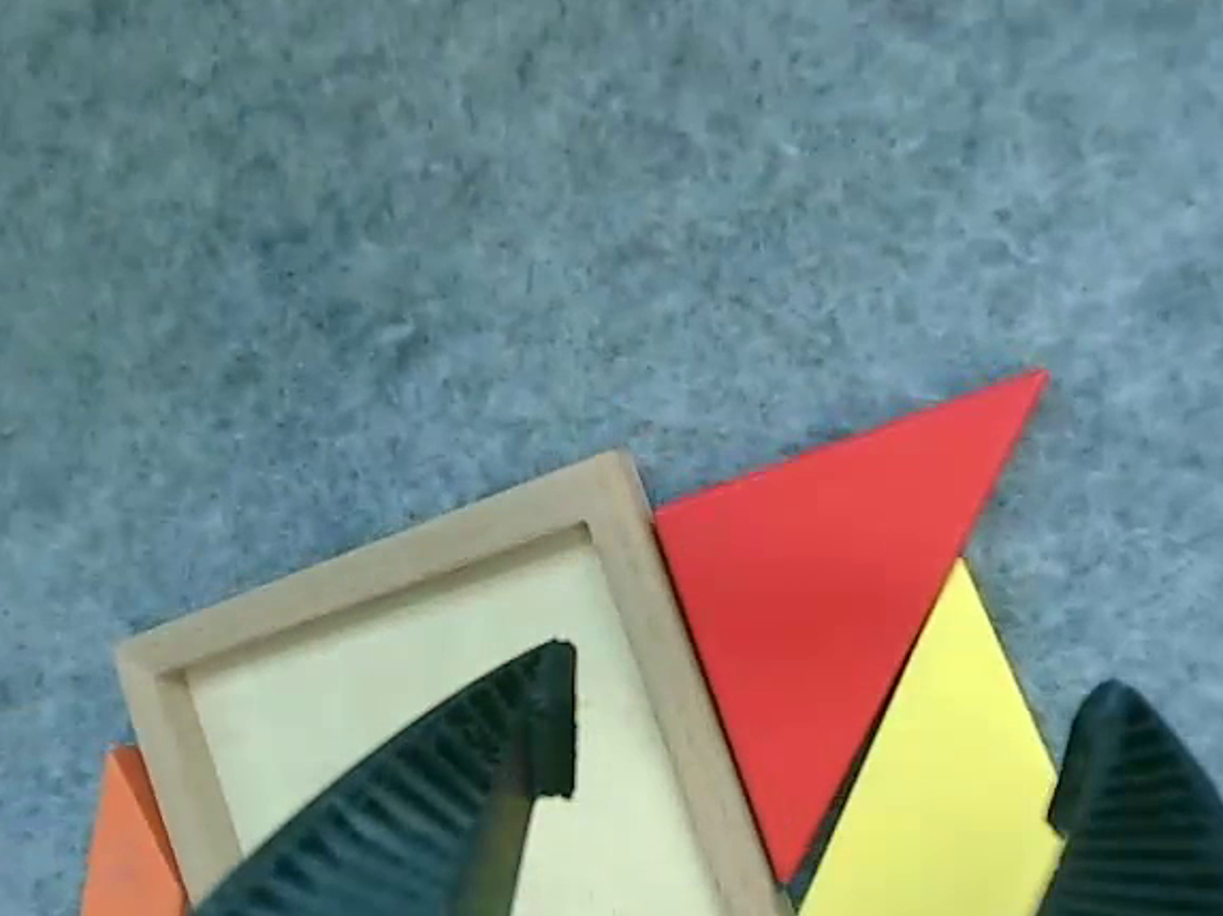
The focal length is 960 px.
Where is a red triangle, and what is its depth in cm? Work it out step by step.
Position in the image: (809, 564)
Edge pixels: (671, 503), (919, 629)
Span in the image = √((919 − 671)² + (629 − 503)²) = 278 px
Actual span ≈ 4.6 cm
Depth = focal length × actual span / span in the image = 960 × 4.6 / 278 = 15.9 cm
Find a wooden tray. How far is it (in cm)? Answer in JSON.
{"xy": [263, 692], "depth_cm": 20.1}
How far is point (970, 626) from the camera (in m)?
0.154
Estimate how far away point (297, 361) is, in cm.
20.1
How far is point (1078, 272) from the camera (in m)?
0.154
